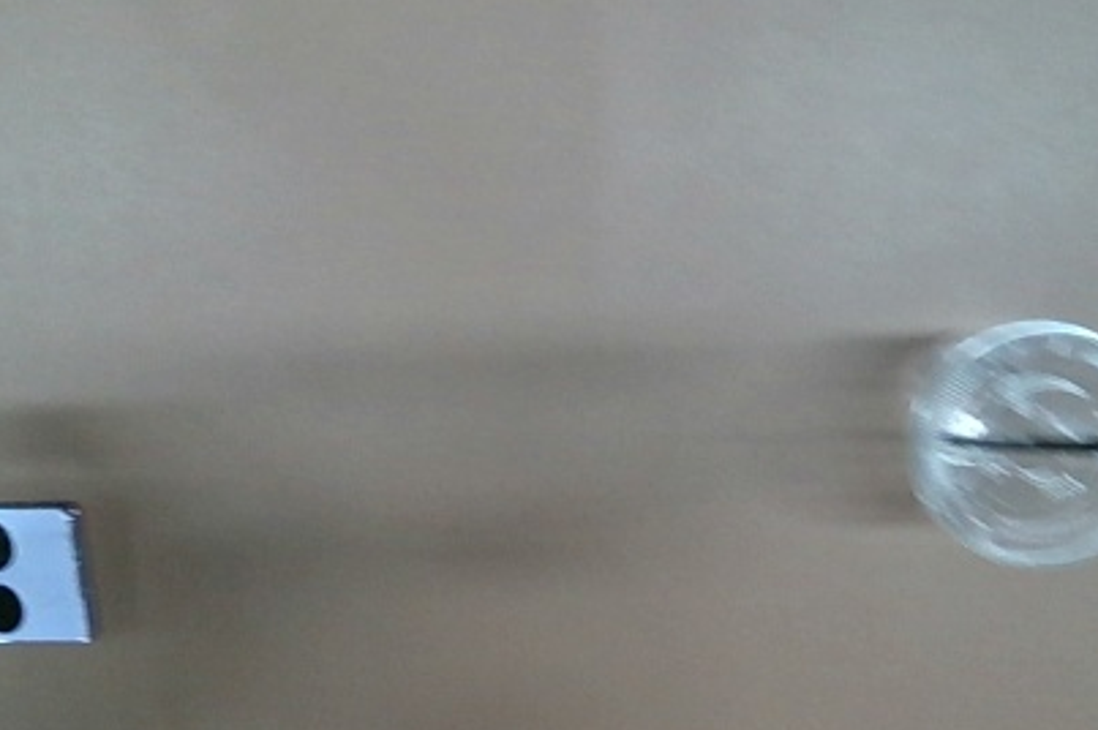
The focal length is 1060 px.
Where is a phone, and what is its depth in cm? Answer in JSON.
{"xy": [23, 551], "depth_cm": 62.6}
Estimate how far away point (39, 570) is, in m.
0.627
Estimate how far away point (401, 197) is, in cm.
57.2
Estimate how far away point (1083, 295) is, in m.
0.528
